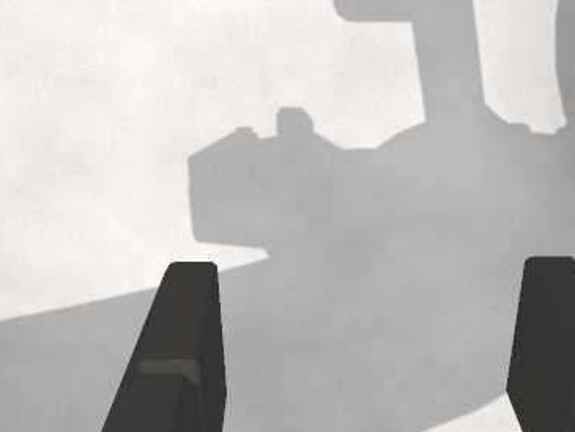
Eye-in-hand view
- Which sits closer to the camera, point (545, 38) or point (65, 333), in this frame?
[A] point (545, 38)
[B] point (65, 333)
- [A]
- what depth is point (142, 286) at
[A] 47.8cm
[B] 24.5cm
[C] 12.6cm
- [B]
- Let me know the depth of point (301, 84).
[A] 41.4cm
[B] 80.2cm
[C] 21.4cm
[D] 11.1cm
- [C]
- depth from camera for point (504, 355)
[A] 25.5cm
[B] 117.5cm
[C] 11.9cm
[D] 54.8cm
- [A]
